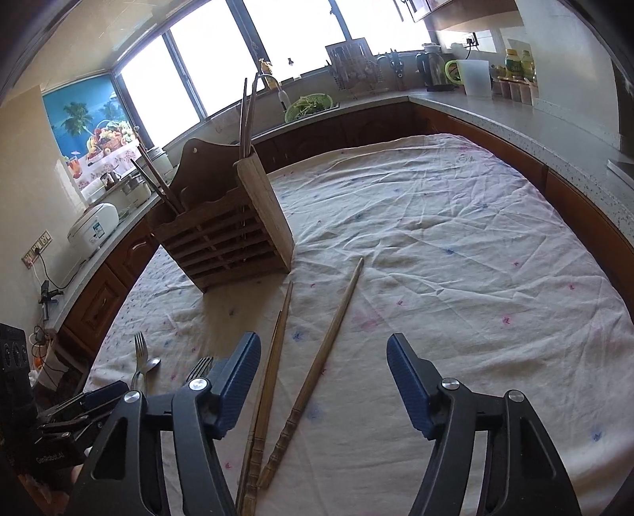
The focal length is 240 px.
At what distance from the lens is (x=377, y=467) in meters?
0.12

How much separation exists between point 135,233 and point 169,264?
2.800ft

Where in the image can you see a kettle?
[434,72]

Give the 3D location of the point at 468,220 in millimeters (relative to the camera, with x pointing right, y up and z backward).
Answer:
(171, 61, -244)

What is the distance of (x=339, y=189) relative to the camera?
15.78 inches

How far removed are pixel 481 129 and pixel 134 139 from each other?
257.5 cm

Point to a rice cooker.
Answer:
(93, 230)

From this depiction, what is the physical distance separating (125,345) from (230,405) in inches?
14.80

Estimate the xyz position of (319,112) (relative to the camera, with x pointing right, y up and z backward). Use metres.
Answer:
(-0.012, 0.817, -1.055)

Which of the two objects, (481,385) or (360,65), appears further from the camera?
(360,65)

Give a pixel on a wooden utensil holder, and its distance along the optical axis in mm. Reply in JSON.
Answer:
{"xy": [226, 238], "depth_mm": 255}

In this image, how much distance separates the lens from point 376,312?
0.676 feet

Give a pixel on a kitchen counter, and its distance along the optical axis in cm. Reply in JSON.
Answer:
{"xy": [495, 115], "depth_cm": 37.8}

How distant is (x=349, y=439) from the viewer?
0.14 metres

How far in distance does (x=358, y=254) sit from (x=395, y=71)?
4.856 ft

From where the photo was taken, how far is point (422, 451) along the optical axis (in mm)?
114

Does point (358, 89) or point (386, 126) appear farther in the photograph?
point (358, 89)

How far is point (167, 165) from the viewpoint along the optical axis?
1445mm

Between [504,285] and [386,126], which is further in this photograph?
[386,126]

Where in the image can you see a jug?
[476, 77]

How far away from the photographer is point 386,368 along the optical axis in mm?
167

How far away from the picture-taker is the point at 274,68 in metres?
1.26
